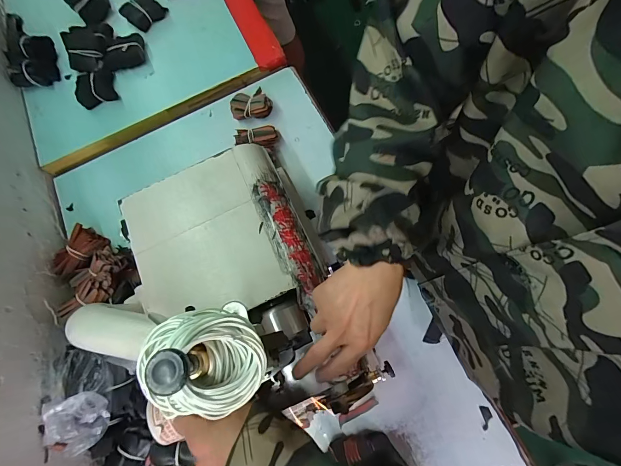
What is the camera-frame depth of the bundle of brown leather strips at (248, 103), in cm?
64.8
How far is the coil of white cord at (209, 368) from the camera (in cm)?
20.5
